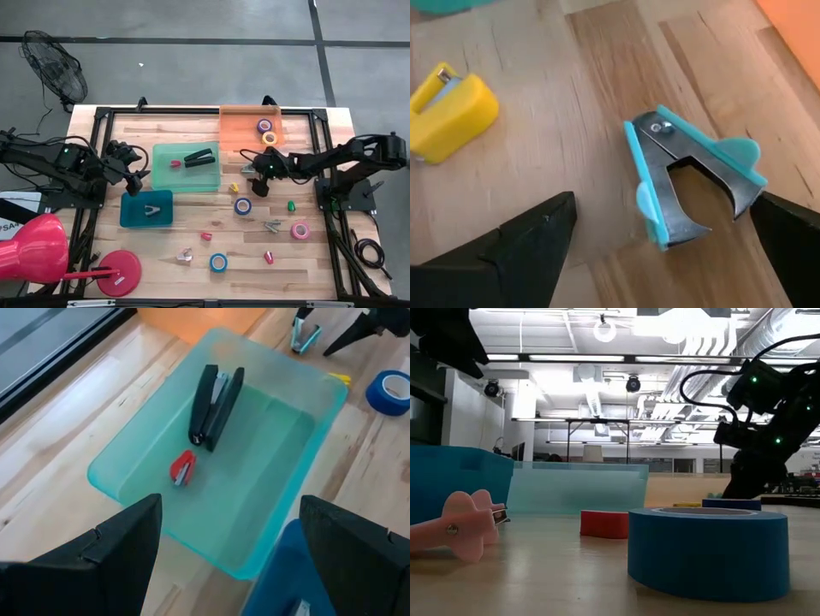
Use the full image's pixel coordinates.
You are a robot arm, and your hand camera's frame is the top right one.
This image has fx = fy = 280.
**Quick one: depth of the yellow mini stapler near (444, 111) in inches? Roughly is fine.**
~4in

